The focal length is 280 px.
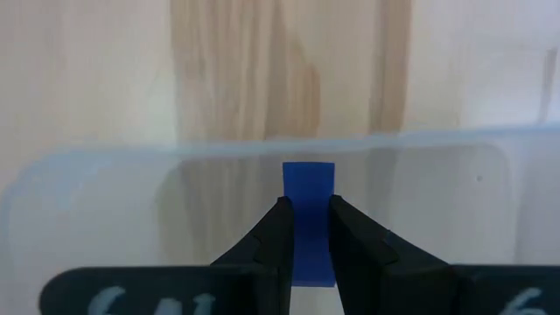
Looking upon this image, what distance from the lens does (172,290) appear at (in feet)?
0.116

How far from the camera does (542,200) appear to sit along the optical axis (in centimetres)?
12.2

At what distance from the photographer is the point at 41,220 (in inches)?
4.49

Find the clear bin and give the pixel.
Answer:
(96, 197)

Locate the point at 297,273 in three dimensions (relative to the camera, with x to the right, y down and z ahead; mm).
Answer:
(5, 38, 96)

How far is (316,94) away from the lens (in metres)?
0.114

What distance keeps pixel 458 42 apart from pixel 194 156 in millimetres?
117

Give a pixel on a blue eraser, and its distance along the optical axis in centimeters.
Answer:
(308,218), 9.4 centimeters

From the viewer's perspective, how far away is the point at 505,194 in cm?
12.1

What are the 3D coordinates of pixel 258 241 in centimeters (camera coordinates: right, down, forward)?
(-0.6, 2.0, 6.9)

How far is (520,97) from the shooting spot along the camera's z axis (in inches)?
4.63

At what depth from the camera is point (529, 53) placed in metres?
0.116

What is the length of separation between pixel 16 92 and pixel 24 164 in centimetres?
2.9

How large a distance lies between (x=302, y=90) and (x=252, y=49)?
0.025 meters

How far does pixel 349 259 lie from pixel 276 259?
2.6cm

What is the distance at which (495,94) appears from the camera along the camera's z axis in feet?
0.384
